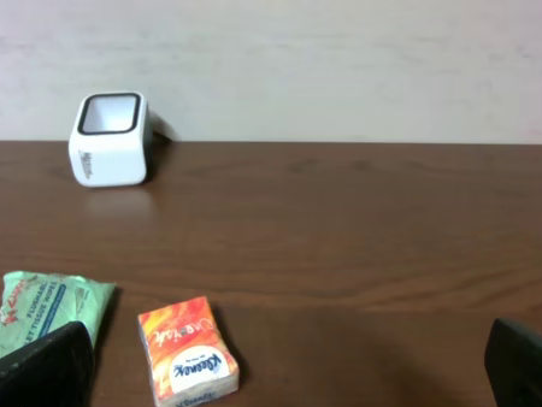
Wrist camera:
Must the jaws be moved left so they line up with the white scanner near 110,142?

yes

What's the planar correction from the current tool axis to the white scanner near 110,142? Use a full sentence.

The alignment correction needed for the white scanner near 110,142 in the gripper's frame is 206 mm to the left and 40 mm down.

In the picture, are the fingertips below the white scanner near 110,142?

Yes.

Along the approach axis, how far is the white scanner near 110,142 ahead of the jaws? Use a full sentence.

Moving straight along its axis, the tool tip reaches the level of the white scanner near 110,142 after 375 mm.

